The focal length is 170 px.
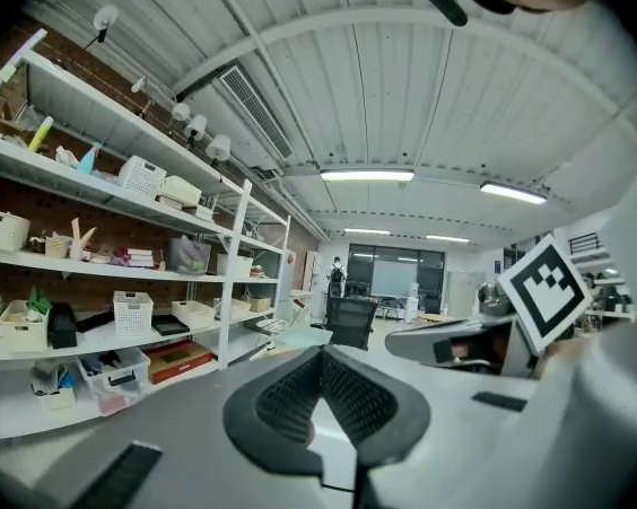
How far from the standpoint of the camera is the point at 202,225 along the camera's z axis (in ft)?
3.82

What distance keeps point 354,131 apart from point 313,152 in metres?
0.66

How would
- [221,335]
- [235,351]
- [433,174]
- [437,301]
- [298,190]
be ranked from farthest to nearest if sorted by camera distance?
[437,301] → [298,190] → [433,174] → [235,351] → [221,335]

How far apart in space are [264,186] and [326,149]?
1.18 meters

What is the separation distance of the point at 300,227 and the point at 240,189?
3.20m

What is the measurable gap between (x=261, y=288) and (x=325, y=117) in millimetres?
2473

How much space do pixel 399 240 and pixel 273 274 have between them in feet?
15.14

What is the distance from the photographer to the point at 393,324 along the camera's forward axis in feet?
15.17

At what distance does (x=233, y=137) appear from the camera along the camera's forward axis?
1.67m

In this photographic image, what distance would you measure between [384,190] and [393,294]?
368.1 centimetres

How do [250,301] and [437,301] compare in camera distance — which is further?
[437,301]

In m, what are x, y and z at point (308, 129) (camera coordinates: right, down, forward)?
(-0.117, -1.592, 1.903)

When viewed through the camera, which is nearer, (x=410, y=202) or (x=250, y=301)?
(x=250, y=301)

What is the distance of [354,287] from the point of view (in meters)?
5.77

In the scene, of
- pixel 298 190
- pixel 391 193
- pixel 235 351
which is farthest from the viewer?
pixel 298 190

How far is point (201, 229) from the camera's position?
1.35 meters

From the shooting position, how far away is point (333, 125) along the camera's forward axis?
1807 millimetres

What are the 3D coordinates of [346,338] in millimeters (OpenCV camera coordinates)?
(299, 895, 1695)

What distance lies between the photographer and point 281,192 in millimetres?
3008

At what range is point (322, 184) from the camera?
3221 mm

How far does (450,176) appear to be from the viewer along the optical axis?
1.98 m

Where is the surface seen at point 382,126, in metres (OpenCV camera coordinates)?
(0.747, -1.510, 1.696)

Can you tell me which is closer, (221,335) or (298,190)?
(221,335)
